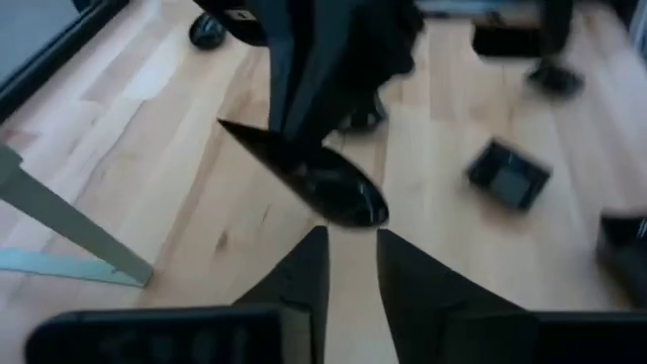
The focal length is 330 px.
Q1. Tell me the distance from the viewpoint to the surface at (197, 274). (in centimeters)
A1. About 25.6 cm

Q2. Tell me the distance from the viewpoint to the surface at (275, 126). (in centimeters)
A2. About 15.2 cm

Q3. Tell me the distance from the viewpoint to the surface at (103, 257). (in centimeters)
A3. About 19.8 cm

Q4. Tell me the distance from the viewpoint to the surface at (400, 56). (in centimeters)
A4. About 14.7 cm

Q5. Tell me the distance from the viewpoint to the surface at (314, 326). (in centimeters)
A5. About 6.7 cm

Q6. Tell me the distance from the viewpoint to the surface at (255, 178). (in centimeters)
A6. About 30.8 cm

